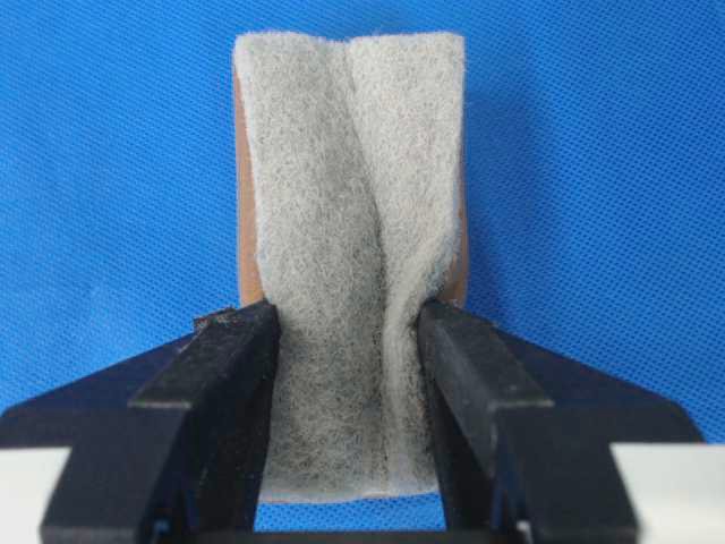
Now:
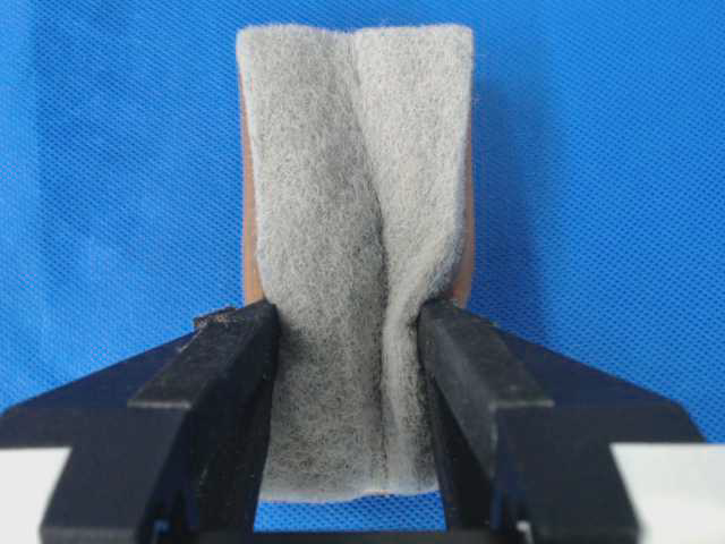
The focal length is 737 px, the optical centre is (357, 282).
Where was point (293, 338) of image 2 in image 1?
moved
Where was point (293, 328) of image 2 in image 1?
moved
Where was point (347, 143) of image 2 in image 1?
moved
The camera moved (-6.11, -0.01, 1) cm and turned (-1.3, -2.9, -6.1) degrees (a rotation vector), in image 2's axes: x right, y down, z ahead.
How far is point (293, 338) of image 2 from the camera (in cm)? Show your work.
Match in image 1: it moved, so can't triangulate
Depth ≈ 14.8 cm
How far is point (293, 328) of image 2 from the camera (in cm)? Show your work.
Match in image 1: it moved, so can't triangulate
Depth ≈ 14.8 cm
